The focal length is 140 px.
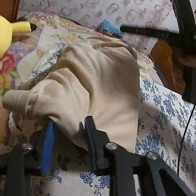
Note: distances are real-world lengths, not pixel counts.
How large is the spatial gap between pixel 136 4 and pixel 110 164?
7.040ft

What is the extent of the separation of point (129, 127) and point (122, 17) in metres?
2.017

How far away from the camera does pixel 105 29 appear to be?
67.60 inches

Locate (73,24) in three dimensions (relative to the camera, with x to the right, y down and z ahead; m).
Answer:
(-0.205, -0.689, 1.130)

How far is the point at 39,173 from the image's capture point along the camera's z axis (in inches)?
2.42

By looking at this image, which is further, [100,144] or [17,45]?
[17,45]

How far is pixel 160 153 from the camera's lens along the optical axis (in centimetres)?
22.4

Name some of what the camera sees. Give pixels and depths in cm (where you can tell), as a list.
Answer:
- black cable (187,125)
- blue-flowered sheet (171,126): 29.7 cm
- beige small garment (93,75)

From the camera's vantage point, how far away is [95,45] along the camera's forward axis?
264mm

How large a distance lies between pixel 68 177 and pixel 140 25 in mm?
2207

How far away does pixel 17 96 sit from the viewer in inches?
4.13

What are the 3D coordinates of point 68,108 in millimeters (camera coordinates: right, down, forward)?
(-24, 9, 111)

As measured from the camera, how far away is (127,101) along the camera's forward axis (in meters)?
0.198

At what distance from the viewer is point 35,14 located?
2.969 ft

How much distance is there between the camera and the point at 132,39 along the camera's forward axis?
1.983 metres

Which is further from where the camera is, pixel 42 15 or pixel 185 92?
pixel 42 15

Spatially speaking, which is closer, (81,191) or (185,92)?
(81,191)

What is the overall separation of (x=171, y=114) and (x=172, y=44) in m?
0.204
